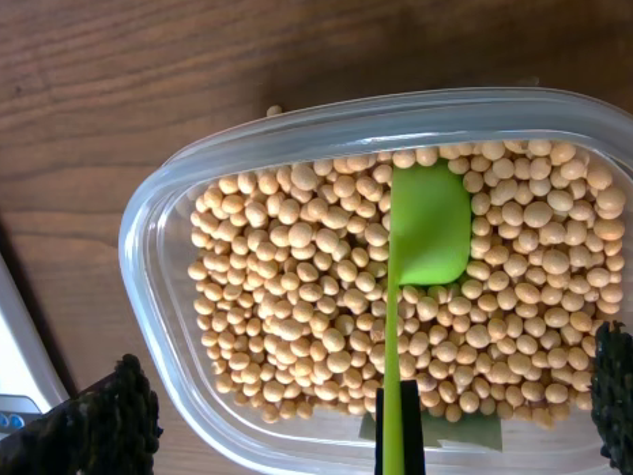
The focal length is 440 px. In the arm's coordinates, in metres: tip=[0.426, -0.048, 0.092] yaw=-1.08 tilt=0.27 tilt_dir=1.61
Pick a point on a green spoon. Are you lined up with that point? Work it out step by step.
Green spoon: at (432, 215)
Spot straight below the gripper: (396, 288)
Offset right in the picture ~ 0.010 m
Offset up in the picture ~ 0.025 m
Picture right, in the arm's axes = (cos(yaw), sin(yaw)) = (cos(-1.08), sin(-1.08)) = (0.471, -0.882)
Picture up, in the arm's axes = (-sin(yaw), cos(yaw)) = (0.882, 0.471)
Move = offset right * picture right + offset up * picture up = 0.010 * (0.471, -0.882) + 0.025 * (0.882, 0.471) = (0.027, 0.003) m
Goal = tip + move = (0.426, -0.048) + (0.027, 0.003) = (0.453, -0.045) m
Length of the move = sqrt(0.027**2 + 0.003**2) = 0.027 m
Lined up (within 0.02 m)? 0.027 >= 0.02, so no
